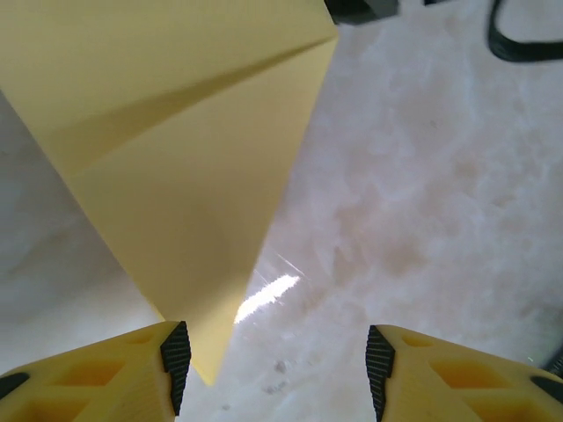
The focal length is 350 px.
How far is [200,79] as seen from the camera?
106mm

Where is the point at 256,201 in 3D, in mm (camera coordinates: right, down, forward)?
(-7, -4, 122)

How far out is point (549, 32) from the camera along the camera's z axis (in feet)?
0.77

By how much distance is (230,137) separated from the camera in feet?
0.37

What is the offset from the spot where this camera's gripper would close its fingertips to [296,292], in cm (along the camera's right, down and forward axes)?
(0.9, 0.2, 6.8)

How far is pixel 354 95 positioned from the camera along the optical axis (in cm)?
16.8

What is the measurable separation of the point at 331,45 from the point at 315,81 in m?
0.01

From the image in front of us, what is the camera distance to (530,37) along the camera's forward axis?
225mm

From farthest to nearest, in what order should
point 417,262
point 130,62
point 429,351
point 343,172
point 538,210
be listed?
point 538,210, point 417,262, point 343,172, point 130,62, point 429,351

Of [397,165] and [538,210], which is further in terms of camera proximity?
[538,210]

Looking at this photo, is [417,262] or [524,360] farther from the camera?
[524,360]

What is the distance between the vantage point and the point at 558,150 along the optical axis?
0.25m

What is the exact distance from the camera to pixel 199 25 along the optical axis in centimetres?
10.4

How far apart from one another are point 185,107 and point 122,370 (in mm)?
74

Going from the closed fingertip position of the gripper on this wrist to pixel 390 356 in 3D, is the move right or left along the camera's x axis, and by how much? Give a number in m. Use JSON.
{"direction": "right", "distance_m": 0.025}

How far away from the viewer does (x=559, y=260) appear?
26.3 cm

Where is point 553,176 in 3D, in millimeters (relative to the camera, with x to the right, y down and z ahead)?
(204, -28, 251)

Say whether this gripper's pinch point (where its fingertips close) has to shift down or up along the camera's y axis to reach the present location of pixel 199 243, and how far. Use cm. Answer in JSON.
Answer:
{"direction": "up", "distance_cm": 2.4}

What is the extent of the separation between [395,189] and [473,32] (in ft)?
0.36

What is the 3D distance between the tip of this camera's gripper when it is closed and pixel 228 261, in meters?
0.04

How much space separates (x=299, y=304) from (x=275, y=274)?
2.0cm

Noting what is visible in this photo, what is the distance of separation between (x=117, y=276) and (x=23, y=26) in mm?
82

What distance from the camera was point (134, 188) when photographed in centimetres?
10.5

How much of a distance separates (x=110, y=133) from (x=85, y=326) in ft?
0.23

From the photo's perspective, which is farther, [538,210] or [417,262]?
[538,210]

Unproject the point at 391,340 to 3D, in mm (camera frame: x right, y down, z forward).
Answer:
(26, 29, 78)

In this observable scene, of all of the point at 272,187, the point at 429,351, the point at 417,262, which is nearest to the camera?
the point at 429,351
